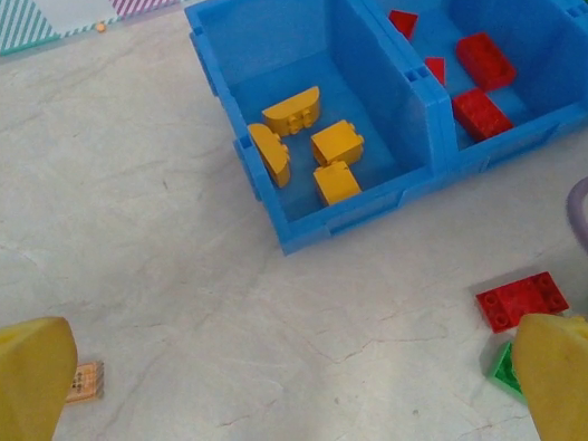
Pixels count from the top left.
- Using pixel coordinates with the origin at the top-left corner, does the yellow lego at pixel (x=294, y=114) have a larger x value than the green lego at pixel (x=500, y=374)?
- no
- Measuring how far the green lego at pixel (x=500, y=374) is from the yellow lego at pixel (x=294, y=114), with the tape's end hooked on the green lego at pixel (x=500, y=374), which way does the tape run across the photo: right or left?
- left
